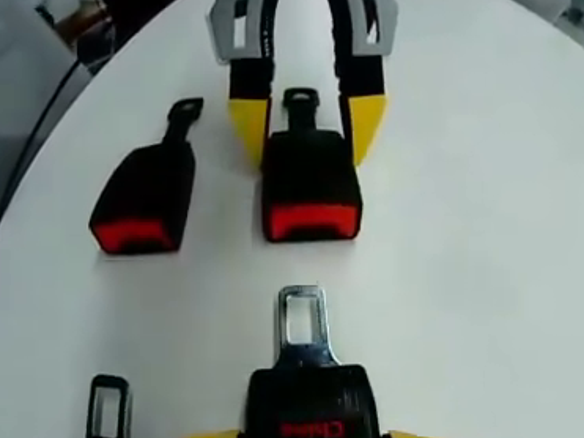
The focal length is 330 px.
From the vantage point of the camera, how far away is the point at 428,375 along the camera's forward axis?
13.8cm

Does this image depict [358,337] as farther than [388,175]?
No

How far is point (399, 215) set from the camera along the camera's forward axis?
0.650 ft

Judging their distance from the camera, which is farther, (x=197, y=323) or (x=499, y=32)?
(x=499, y=32)

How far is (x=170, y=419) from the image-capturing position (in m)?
0.127

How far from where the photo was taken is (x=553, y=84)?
0.372 meters

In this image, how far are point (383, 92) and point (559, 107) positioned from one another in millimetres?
341

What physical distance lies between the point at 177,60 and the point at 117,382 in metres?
0.351

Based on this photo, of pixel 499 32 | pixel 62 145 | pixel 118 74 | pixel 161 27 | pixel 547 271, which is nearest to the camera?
pixel 547 271

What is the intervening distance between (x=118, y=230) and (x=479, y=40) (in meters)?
0.577

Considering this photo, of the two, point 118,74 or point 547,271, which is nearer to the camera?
point 547,271

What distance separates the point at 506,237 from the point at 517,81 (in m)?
0.304

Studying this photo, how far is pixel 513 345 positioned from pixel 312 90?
0.246 meters

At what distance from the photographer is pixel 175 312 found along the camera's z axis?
161mm

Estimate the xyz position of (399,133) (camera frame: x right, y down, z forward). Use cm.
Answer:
(8.3, -7.0, 25.0)

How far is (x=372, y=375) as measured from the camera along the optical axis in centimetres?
13.9

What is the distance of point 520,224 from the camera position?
19.5 cm

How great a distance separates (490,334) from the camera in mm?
149

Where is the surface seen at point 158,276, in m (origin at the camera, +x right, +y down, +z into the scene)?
(-0.075, 0.030, 0.174)

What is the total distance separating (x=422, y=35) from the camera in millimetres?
411

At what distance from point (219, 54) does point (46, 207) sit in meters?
0.179

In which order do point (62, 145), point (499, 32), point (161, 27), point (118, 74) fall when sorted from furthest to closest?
point (499, 32), point (161, 27), point (118, 74), point (62, 145)

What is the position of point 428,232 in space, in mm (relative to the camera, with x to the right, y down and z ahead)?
(83, 6, 190)
